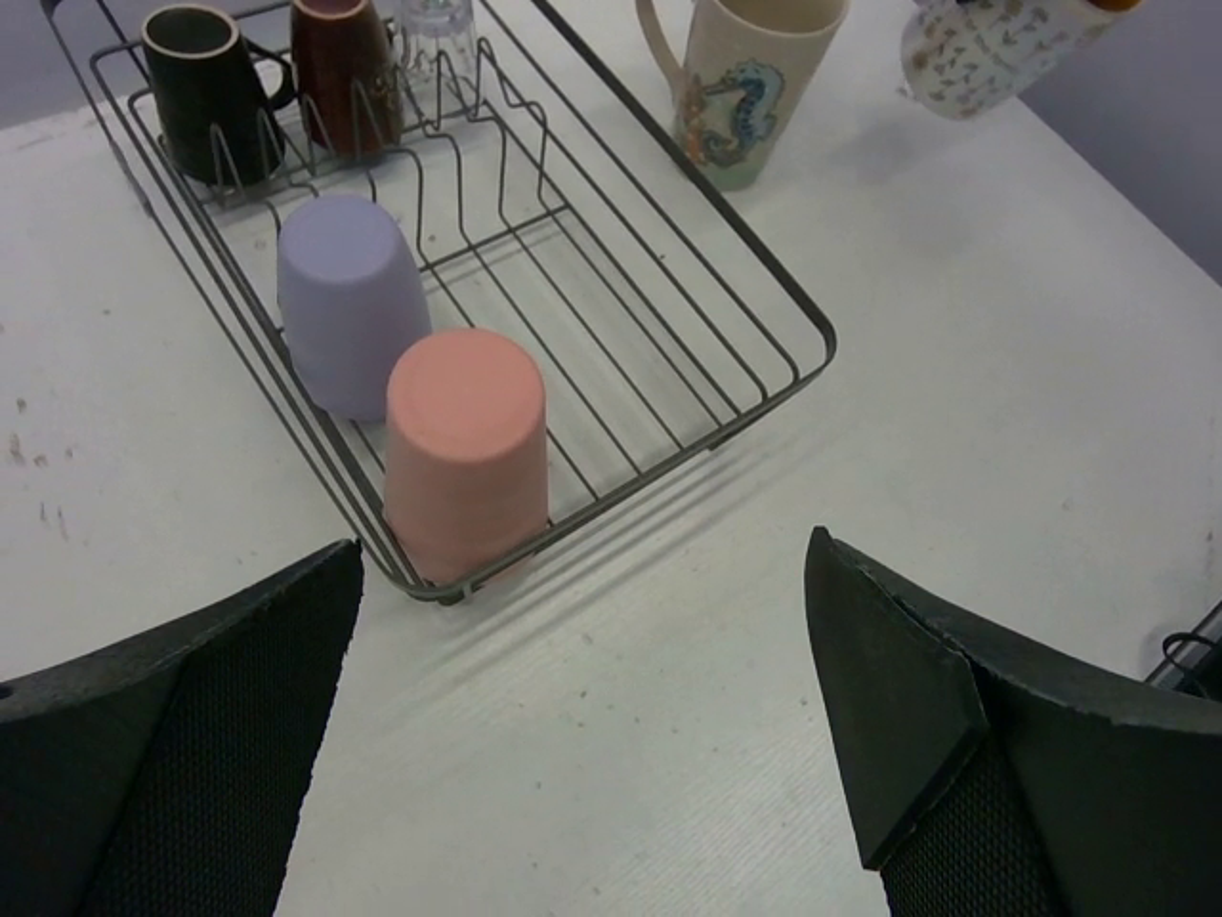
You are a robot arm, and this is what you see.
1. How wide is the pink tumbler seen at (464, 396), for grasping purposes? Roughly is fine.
The pink tumbler seen at (464, 396): about 6 cm.
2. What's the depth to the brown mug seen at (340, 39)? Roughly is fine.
It's roughly 43 cm from the lens.
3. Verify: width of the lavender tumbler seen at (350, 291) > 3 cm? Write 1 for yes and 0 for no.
1
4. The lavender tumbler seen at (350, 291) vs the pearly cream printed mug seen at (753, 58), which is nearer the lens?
The lavender tumbler, by the look of it.
